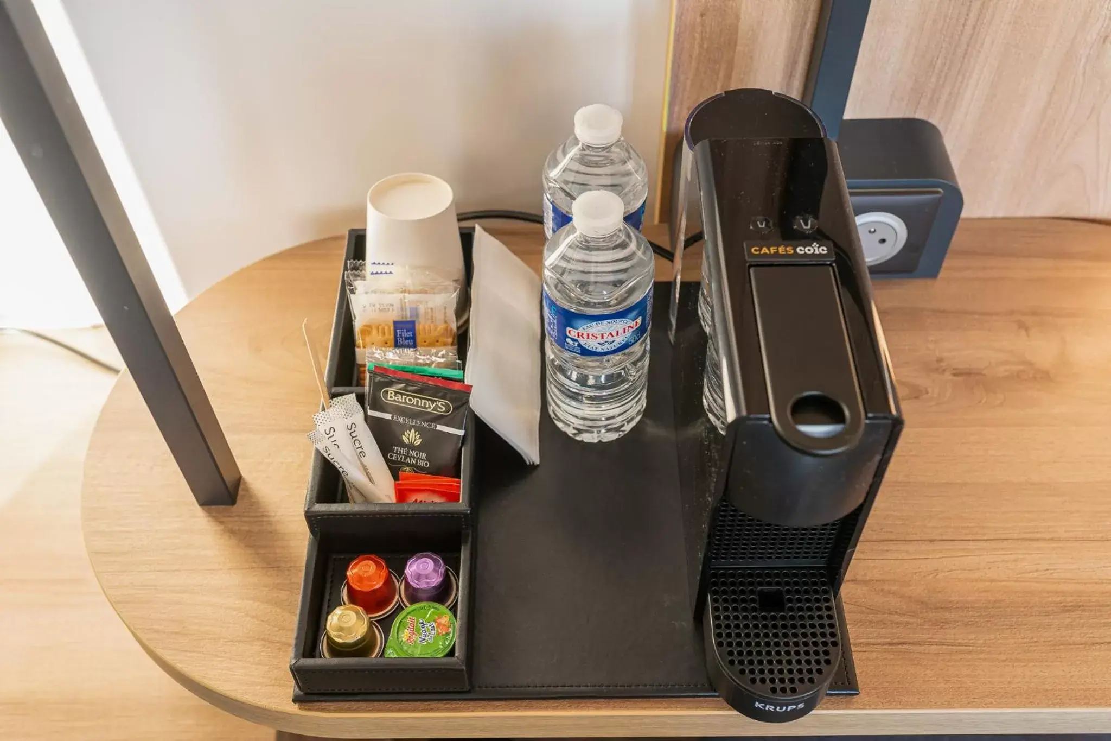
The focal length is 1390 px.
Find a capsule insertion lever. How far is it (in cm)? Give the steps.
Pixel: (808, 358)
Edges: (785, 265), (828, 453)
Apparent size = √((828 − 785)² + (453 − 265)²) = 193 px
Real size ≈ 9.5 cm
Depth = focal length × real size / apparent size = 1390 × 9.5 / 193 = 68.4 cm
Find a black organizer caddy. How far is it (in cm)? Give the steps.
Pixel: (530, 562)
Edges: (308, 549), (837, 602)
Apparent size = √((837 − 308)² + (602 − 549)²) = 532 px
Real size ≈ 31.8 cm
Depth = focal length × real size / apparent size = 1390 × 31.8 / 532 = 83.1 cm
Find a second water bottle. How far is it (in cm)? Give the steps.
Pixel: (596, 321)
Edges: (594, 441), (599, 190)
Apparent size = √((599 − 594)² + (441 − 190)²) = 251 px
Real size ≈ 16.0 cm
Depth = focal length × real size / apparent size = 1390 × 16.0 / 251 = 88.6 cm
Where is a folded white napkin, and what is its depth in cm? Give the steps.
Pixel: (505, 344)
Edges: (481, 227), (528, 462)
Apparent size = √((528 − 481)² + (462 − 227)²) = 240 px
Real size ≈ 15.8 cm
Depth = focal length × real size / apparent size = 1390 × 15.8 / 240 = 91.5 cm
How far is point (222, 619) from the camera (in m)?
0.829
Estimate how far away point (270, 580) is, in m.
0.846
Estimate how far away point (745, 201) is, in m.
0.744
